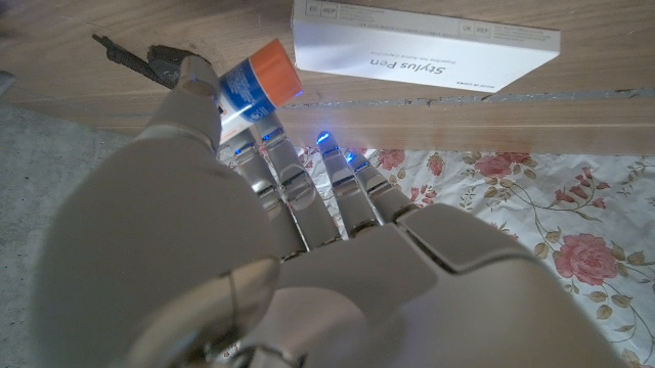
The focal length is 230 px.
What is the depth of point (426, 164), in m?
0.513
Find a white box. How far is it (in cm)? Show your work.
Position in the image: (358, 41)
Edge pixels: (293, 33), (541, 64)
Span in pixels = sqrt((541 - 293)**2 + (64 - 33)**2) = 250 px
Real span ~ 18.5 cm
Depth = focal length * real span / span in pixels = 230 * 18.5 / 250 = 17.0 cm
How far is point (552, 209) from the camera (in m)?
0.418
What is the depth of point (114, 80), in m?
0.324
